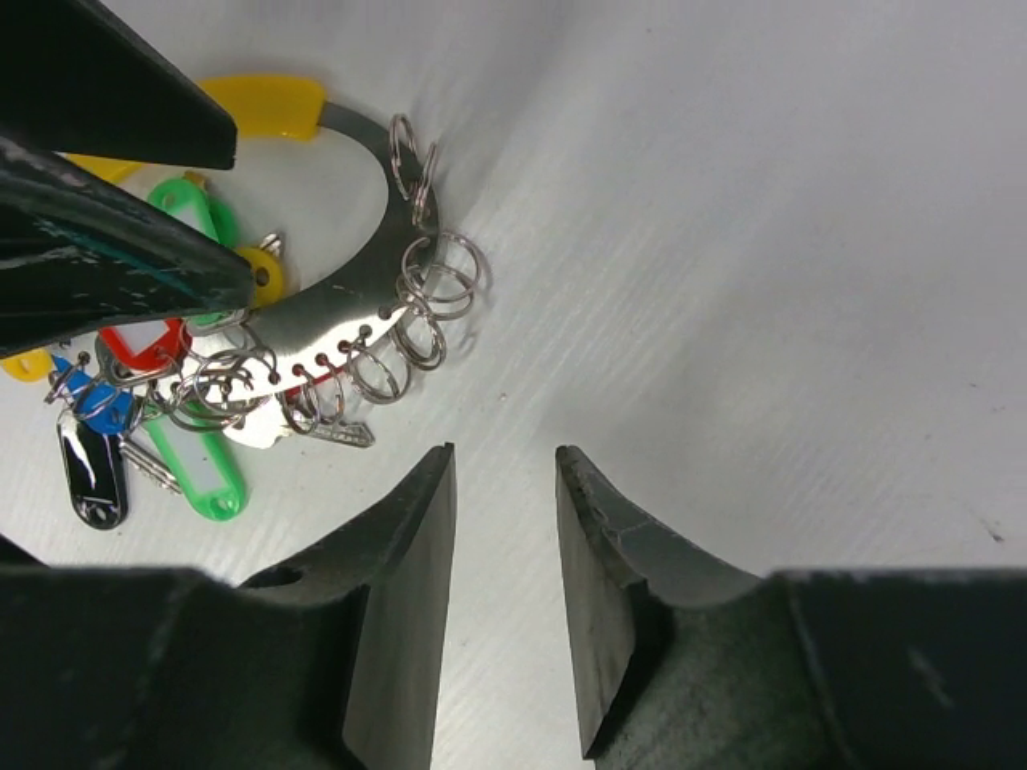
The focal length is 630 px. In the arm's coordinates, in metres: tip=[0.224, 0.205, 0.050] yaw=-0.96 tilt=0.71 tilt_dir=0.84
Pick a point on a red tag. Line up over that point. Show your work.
Red tag: at (148, 345)
Spot straight below the gripper: (533, 414)
Error right in the image ≈ -0.116 m
Error up in the image ≈ 0.021 m
Image right, in the arm's axes = (cos(yaw), sin(yaw)) = (cos(-0.96), sin(-0.96)) = (0.574, -0.819)
Image up, in the arm's axes = (-sin(yaw), cos(yaw)) = (0.819, 0.574)
Move = error right * image right + error up * image up = -0.116 * (0.574, -0.819) + 0.021 * (0.819, 0.574) = (-0.049, 0.107) m
Target = tip + move = (0.224, 0.205) + (-0.049, 0.107) = (0.175, 0.312) m
Length of the move = sqrt((-0.049)^2 + 0.107^2) = 0.118 m
Lined up before the move (within 0.02 m)? 0.118 >= 0.02, so no
